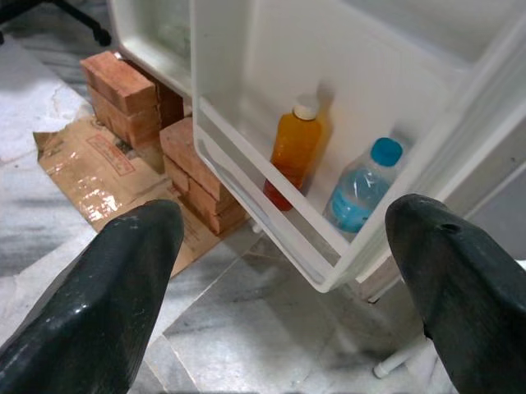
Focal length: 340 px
**Question:** In 'from the camera, the orange juice bottle at <298, 135> is on the ___ of the blue cap at <386, 152>', which option is incorrect, right or left?
**Answer:** Right

**Question:** Pushing it toward the image centre, which direction does the blue cap at <386, 152> go: left or right?
**Answer:** Left

